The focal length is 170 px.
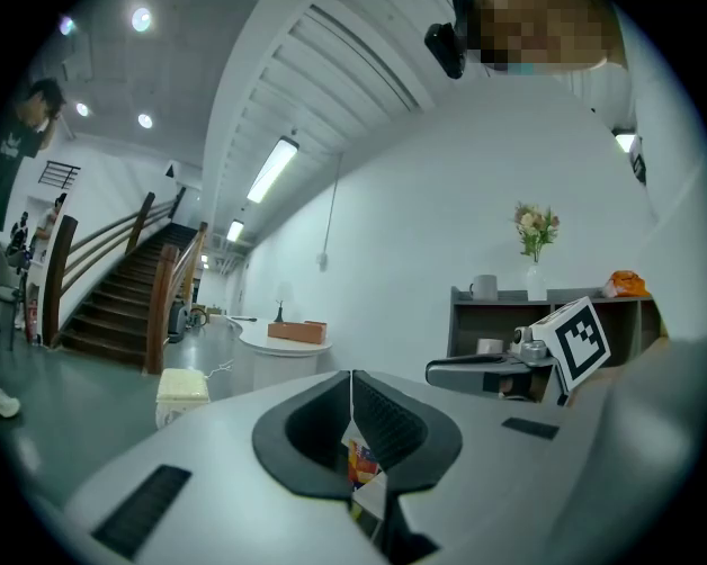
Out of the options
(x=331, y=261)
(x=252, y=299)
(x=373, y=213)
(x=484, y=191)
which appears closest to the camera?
(x=484, y=191)

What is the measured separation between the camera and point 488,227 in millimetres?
583

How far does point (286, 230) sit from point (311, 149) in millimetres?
1110

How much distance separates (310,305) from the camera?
54.91 inches

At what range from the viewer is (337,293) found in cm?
117.2

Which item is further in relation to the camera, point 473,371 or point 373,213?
point 373,213

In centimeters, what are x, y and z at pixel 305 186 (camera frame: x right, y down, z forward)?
(-66.7, -135.3, 215.4)

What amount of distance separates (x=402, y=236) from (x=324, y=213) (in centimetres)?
95.8

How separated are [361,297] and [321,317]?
41.8 centimetres

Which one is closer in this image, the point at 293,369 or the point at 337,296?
the point at 293,369

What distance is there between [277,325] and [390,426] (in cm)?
79.3

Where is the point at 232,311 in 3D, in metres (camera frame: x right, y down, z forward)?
(-3.596, 0.849, 4.389)

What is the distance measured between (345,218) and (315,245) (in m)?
0.402

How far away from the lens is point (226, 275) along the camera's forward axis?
464.7 centimetres

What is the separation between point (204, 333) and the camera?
3.211m

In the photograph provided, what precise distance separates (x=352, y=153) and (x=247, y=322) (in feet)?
5.891

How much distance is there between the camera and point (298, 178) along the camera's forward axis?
82.01 inches

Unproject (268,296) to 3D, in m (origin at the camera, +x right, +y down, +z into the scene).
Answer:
(-1.200, 0.198, 2.247)

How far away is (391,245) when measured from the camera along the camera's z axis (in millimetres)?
930

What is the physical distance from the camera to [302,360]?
669 mm

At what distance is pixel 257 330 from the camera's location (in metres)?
0.861

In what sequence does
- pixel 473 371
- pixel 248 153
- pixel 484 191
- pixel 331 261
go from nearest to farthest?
pixel 473 371 → pixel 484 191 → pixel 331 261 → pixel 248 153

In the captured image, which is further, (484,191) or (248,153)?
(248,153)
